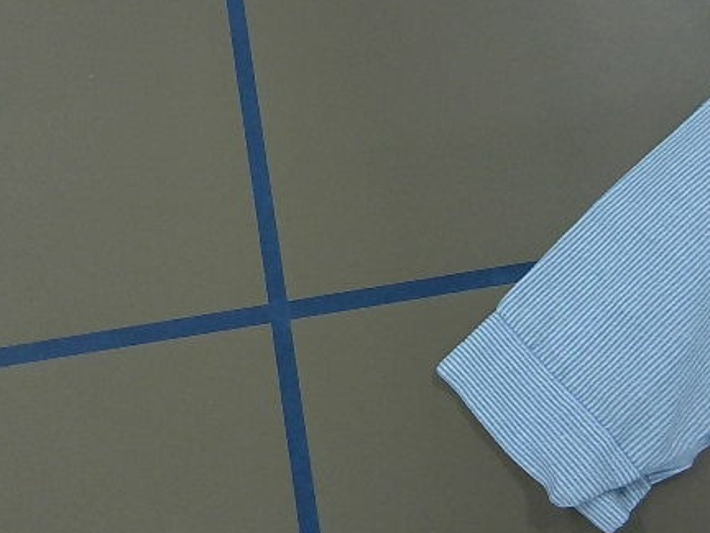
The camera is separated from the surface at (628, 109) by 428 mm.
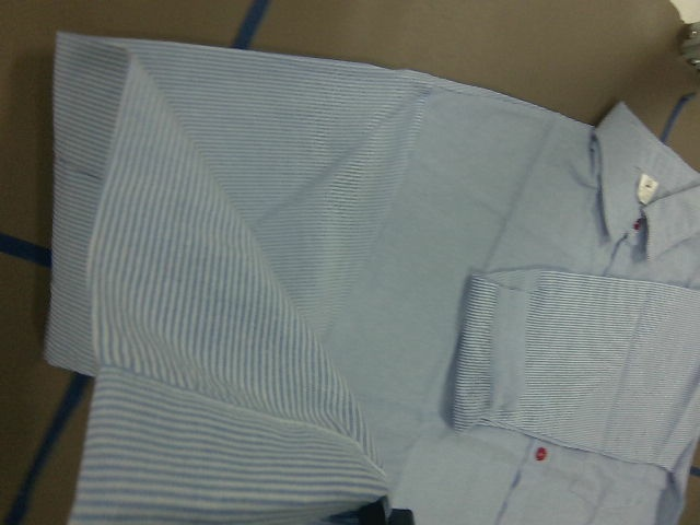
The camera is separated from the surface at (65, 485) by 280 mm.
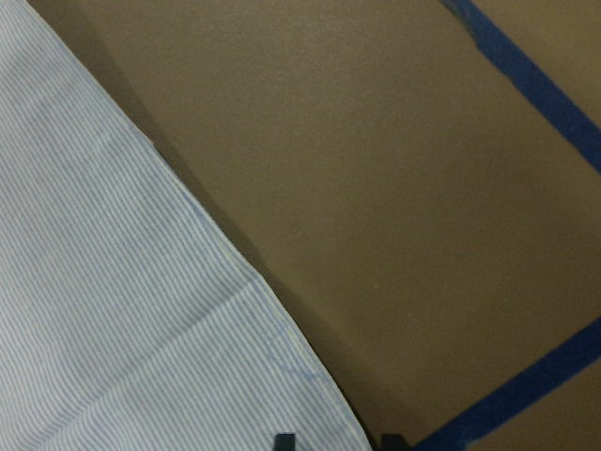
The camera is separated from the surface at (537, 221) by 150 mm.
